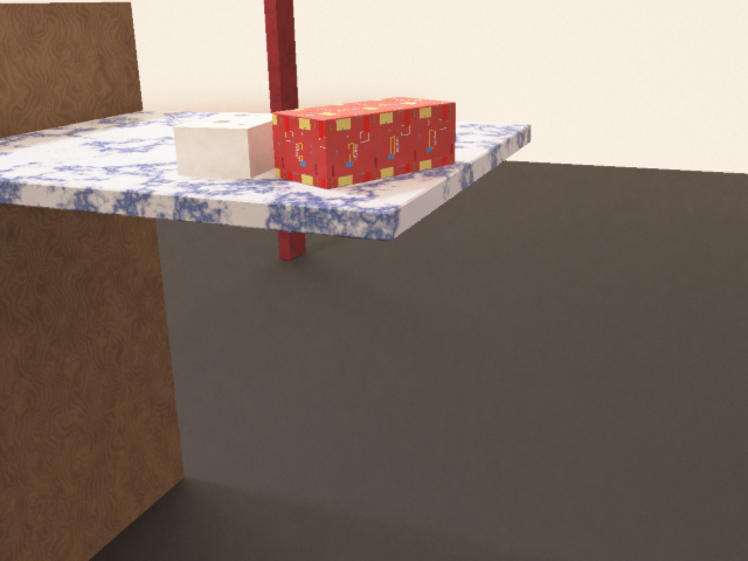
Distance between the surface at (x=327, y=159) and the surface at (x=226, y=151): 143 mm
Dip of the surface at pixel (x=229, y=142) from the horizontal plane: 90 deg
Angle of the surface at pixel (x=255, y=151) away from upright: 0 deg
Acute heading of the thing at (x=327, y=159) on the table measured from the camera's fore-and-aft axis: 49 deg
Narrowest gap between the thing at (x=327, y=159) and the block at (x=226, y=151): 25 mm
